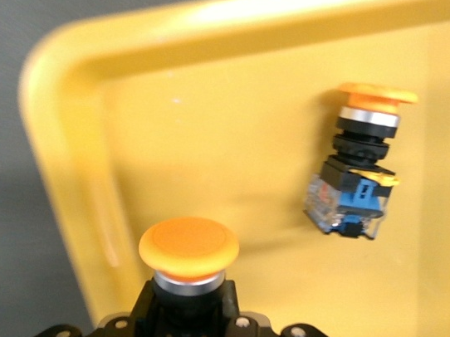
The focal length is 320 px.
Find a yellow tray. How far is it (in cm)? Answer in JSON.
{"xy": [185, 115], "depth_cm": 17.8}
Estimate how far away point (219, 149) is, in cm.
18.5
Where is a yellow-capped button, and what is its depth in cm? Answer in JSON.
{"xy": [189, 251], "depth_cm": 12.7}
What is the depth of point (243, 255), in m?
0.21
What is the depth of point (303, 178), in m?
0.20
